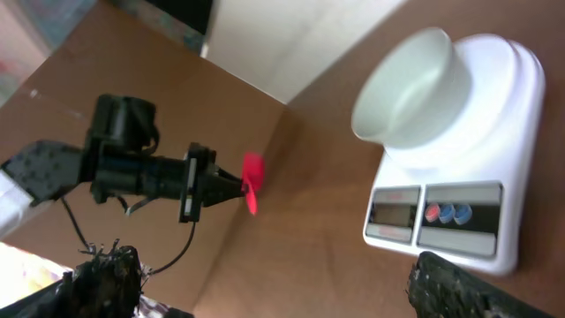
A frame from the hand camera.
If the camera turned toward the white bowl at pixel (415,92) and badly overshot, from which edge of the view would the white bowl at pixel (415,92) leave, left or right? left
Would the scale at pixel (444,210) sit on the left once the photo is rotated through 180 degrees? yes
